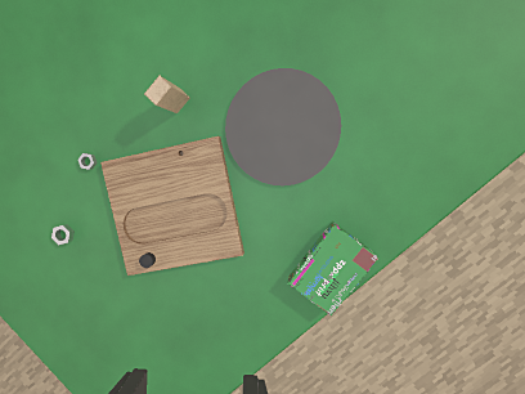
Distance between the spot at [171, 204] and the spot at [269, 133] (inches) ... 4.0
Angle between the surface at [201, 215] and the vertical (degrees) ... 90
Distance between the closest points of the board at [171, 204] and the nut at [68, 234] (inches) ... 1.7
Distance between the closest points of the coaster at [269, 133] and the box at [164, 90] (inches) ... 1.3
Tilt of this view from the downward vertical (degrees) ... 7
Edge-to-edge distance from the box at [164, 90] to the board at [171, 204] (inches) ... 1.0
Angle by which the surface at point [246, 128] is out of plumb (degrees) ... 90
